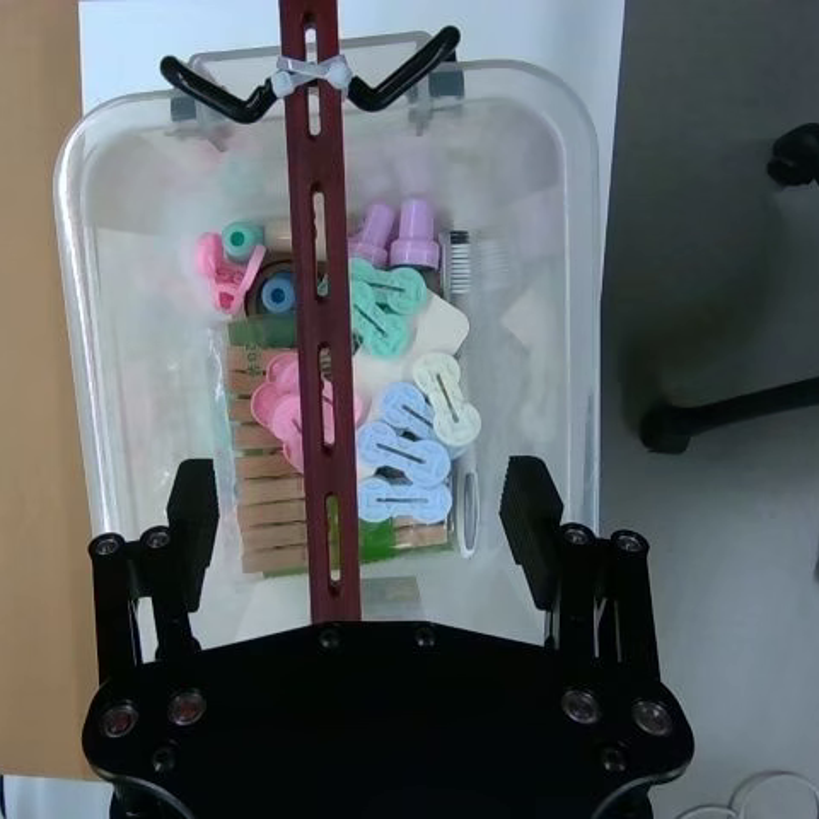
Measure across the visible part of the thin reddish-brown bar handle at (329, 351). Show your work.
True size ~ 1.7 cm
Edge pixels: (298, 353), (349, 350)
Apparent size = sqrt((349 - 298)**2 + (353 - 350)**2) = 51 px
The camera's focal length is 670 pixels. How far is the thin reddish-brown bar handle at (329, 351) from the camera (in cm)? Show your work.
Distance from the camera = focal length * true size / apparent size = 670 * 1.7 / 51 = 22.3 cm
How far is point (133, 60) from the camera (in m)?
0.380
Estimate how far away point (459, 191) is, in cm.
36.7
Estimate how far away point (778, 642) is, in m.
0.990
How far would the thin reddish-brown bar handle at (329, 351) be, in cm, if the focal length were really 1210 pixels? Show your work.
Distance from the camera = focal length * true size / apparent size = 1210 * 1.7 / 51 = 40.3 cm
